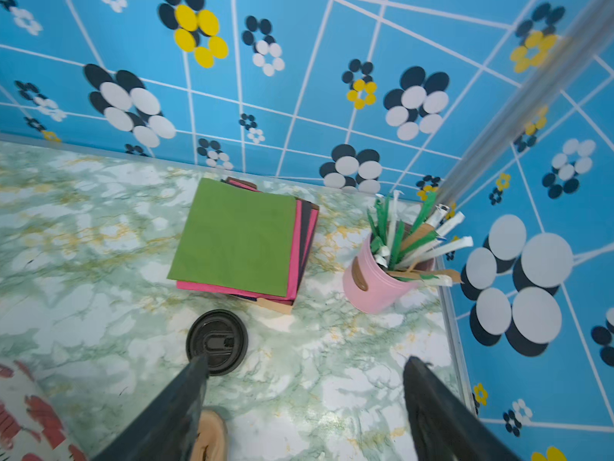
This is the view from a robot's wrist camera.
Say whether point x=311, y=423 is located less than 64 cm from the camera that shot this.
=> yes
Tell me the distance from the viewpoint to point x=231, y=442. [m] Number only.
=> 0.380
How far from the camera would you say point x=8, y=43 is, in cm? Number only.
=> 44.3
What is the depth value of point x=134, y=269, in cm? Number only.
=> 47.7
